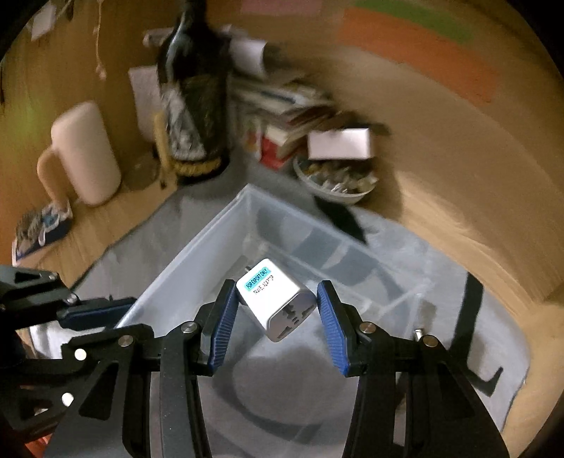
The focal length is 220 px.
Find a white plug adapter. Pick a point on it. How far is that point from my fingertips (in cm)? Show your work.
Where the fingertips would meet: at (278, 293), depth ~ 12.9 cm
White plug adapter: at (279, 301), depth ~ 9.6 cm
Forward = object depth - fingertip depth = 9.6 - 12.9 = -3.3 cm
Right of the fingertips ~ 0.0 cm
Down from the fingertips ~ -0.5 cm
Distance = sqrt(forward**2 + right**2 + down**2) = sqrt((-3.3)**2 + 0.0**2 + (-0.5)**2) = 3.3 cm
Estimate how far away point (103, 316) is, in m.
0.09
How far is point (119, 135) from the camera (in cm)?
26.8
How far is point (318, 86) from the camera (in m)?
0.26
